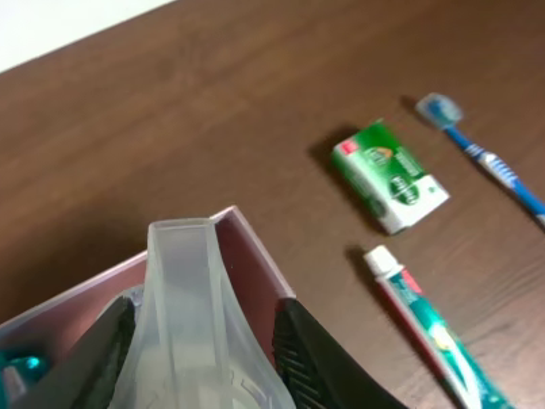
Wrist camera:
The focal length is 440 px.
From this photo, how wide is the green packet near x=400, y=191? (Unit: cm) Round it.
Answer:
6cm
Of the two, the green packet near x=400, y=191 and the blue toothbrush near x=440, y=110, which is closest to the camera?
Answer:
the green packet
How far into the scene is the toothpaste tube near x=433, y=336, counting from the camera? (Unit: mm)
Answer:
316mm
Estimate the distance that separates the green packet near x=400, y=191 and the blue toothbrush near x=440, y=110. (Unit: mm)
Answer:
116mm
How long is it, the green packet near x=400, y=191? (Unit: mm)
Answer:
86mm
